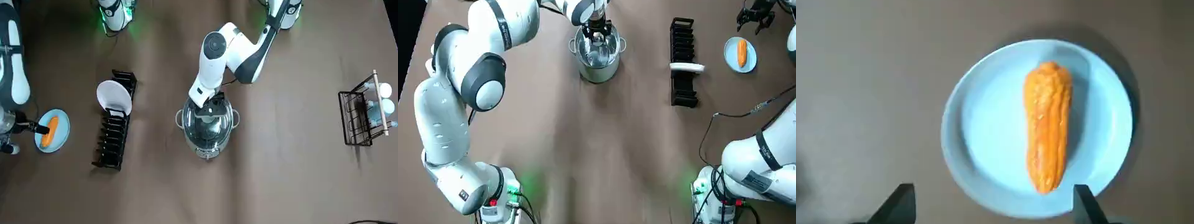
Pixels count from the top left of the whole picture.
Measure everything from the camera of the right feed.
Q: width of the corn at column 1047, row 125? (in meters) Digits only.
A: 0.036
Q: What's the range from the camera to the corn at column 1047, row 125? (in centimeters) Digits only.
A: 24.6
